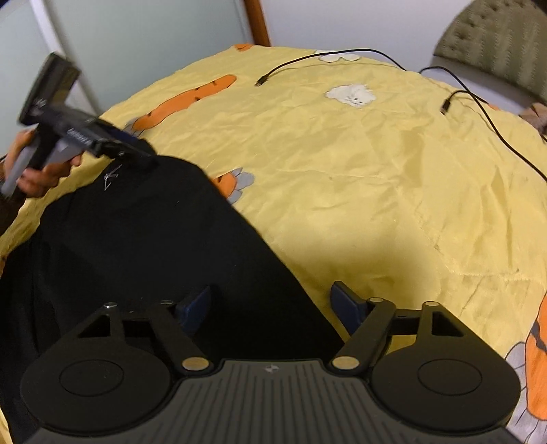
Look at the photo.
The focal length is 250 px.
Please give distance of the spot at pixel x=141, y=163 from the wooden post at x=256, y=20. In centimeters, please.
roughly 103.2 centimeters
Please give distance of the spot at pixel x=144, y=281 from the yellow carrot-print quilt at x=376, y=170. In centimeters, please.
roughly 18.7 centimeters
Please give distance of the spot at pixel x=342, y=354 from the spot at pixel x=74, y=281. In centimeters, please.
roughly 22.1 centimeters
Please give distance of the spot at pixel x=159, y=247 from the spot at pixel x=354, y=131. In centimeters, please.
roughly 19.3 centimeters
Let me know the depth of the wooden post at x=256, y=20. In centimeters, please.
Approximately 83.9 centimeters.
How far does the spot at pixel x=141, y=163 lie from the point of view of this shot, in centimeters?
That's 23.4 centimeters.
What is the distance between the camera and the spot at pixel x=342, y=354, in centimeters?
Somewhere near 6.0 centimeters.
Do you think the yellow carrot-print quilt at x=376, y=170 or the spot at pixel x=354, y=131 is closer to the camera?
Looks like the yellow carrot-print quilt at x=376, y=170.
